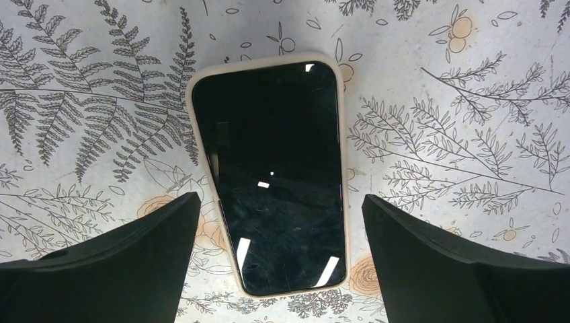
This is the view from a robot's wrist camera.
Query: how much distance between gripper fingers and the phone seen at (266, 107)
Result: 48 mm
